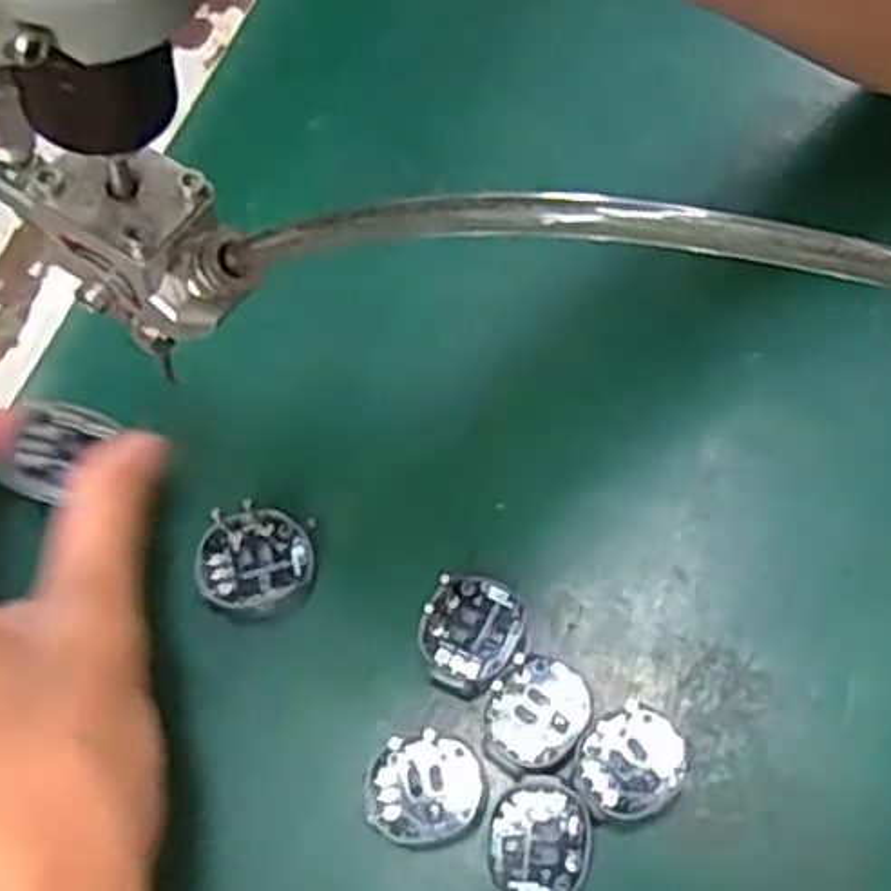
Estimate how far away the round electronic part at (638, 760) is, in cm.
27.5
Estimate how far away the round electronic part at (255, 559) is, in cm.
29.0
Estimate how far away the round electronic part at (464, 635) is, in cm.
28.5
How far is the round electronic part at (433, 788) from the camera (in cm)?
26.7
